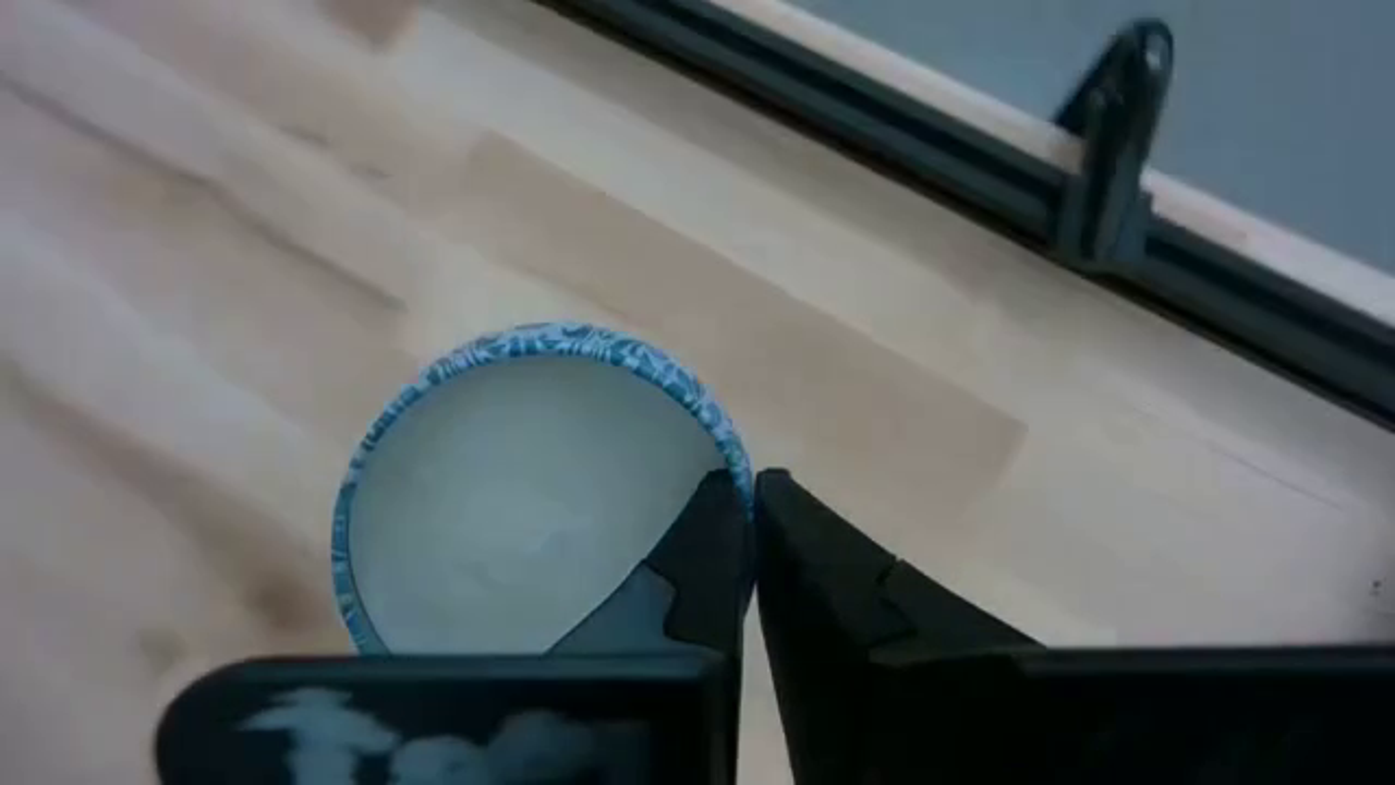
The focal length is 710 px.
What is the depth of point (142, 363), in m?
0.273
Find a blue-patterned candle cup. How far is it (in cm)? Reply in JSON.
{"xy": [530, 465], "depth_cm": 10.3}
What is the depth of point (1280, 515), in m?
0.218
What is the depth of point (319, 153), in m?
0.279
